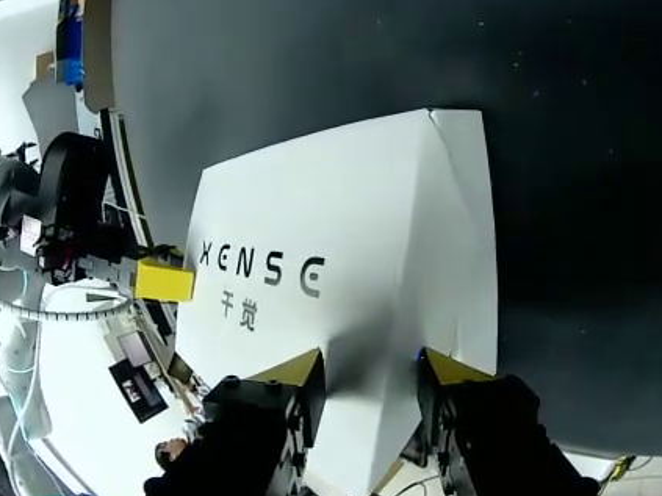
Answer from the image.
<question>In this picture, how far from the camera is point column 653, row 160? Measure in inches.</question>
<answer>Its depth is about 2.9 inches.</answer>
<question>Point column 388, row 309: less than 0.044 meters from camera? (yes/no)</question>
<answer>No.</answer>
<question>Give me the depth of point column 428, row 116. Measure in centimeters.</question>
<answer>10.1 centimeters from the camera.</answer>
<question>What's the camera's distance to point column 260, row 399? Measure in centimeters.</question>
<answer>Looks like 7.8 centimeters.</answer>
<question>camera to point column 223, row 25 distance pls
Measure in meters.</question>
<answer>Approximately 0.229 meters.</answer>
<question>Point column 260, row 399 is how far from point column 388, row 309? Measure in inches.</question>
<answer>Somewhere around 2.0 inches.</answer>
